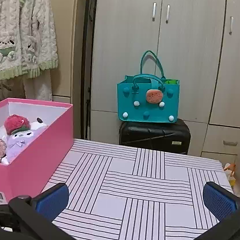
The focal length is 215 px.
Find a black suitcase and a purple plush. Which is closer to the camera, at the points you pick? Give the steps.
Black suitcase: pixel (155, 136), depth: about 101.5 cm
Purple plush: pixel (19, 143), depth: about 36.8 cm
Depths: 36.8 < 101.5
Answer: purple plush
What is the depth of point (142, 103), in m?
1.007
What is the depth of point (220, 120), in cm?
119.0
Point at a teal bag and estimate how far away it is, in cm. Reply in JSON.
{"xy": [148, 104], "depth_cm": 100.7}
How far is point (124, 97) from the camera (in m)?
0.997
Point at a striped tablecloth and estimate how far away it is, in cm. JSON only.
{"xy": [139, 185], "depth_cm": 42.0}
